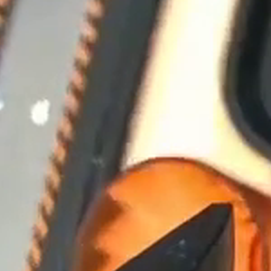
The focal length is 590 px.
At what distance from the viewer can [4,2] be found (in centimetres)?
169.5

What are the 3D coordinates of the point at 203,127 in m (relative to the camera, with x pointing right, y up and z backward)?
(0.049, 0.006, -0.422)

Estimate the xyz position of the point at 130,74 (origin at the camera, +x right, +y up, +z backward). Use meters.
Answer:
(-0.001, 0.045, -0.455)

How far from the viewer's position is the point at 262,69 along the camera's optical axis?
1.314 ft

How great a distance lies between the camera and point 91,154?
0.456 meters

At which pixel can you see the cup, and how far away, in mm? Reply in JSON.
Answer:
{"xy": [136, 216], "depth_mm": 262}

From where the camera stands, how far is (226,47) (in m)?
0.401

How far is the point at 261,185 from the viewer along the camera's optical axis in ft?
1.276

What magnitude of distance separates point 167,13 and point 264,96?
0.362 feet

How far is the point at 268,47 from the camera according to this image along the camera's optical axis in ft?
1.315

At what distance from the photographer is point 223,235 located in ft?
0.300

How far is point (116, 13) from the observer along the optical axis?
1.544 feet
